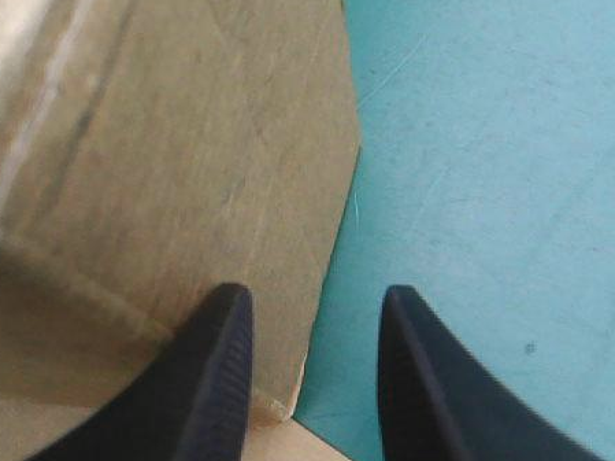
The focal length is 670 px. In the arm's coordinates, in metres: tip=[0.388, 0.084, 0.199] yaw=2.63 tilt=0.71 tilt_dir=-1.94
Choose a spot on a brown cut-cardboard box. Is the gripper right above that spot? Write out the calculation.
Brown cut-cardboard box: pixel (114, 117)
Spot straight below the gripper: (350, 362)
Offset right in the image ~ -0.017 m
Offset up in the image ~ 0.019 m
Image right, in the arm's axes = (cos(yaw), sin(yaw)) = (cos(2.63), sin(2.63)) = (-0.872, 0.490)
Image up, in the arm's axes = (-sin(yaw), cos(yaw)) = (-0.490, -0.872)
Move = offset right * image right + offset up * image up = -0.017 * (-0.872, 0.490) + 0.019 * (-0.490, -0.872) = (0.006, -0.025) m
Target = tip + move = (0.388, 0.084) + (0.006, -0.025) = (0.394, 0.059) m
Length of the move = sqrt(0.006**2 + (-0.025)**2) = 0.026 m
Lined up (within 0.02 m)? 0.026 >= 0.02, so no
